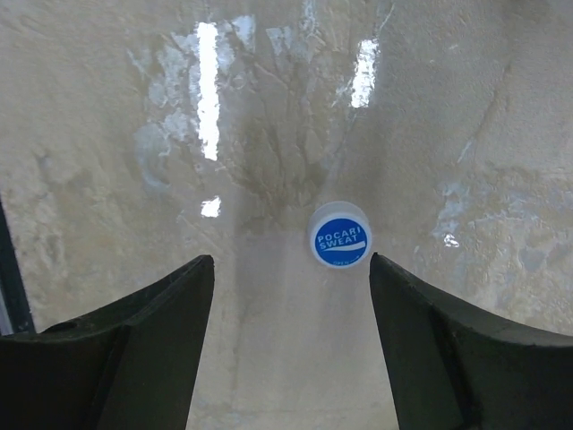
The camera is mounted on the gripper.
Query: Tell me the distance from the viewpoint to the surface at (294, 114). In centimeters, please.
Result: 15.8 centimeters
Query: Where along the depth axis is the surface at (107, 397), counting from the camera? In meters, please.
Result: 0.067 meters
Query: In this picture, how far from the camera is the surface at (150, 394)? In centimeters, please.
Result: 8.6 centimeters
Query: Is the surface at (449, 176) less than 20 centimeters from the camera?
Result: Yes
